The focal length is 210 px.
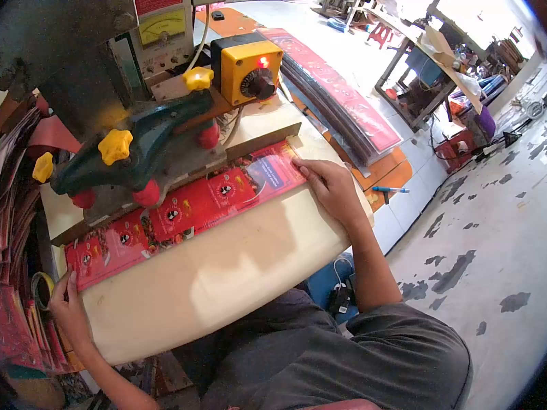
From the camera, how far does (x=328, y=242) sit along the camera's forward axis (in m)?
0.388

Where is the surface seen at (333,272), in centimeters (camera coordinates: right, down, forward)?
(21.6, 24.4, 71.2)

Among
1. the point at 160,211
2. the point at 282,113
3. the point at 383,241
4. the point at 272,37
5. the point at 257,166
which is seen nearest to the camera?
the point at 160,211

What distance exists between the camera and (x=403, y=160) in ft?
1.667

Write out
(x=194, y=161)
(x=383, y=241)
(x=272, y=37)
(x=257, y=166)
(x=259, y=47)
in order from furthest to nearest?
(x=383, y=241), (x=272, y=37), (x=257, y=166), (x=194, y=161), (x=259, y=47)

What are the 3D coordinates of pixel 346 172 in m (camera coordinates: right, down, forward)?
(0.136, -0.060, 0.371)

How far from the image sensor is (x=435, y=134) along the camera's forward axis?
6.830ft

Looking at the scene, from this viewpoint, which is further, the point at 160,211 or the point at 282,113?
the point at 282,113

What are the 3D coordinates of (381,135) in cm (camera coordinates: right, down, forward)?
(25.2, -15.8, 42.2)

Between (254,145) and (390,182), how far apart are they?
0.338 metres

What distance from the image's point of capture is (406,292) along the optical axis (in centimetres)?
71.2

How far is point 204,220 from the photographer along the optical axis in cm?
34.6

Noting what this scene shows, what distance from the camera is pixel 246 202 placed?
1.222ft

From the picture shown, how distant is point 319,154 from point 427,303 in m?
0.651

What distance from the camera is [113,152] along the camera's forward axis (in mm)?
140

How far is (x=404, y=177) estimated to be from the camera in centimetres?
48.1

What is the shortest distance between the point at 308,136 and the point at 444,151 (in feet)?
7.930

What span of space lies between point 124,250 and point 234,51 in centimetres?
35.7

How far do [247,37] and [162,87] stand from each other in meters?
0.144

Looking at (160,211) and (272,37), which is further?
(272,37)

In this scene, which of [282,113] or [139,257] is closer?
[139,257]

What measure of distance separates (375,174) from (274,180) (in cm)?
25.8

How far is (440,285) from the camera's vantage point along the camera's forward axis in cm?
55.9
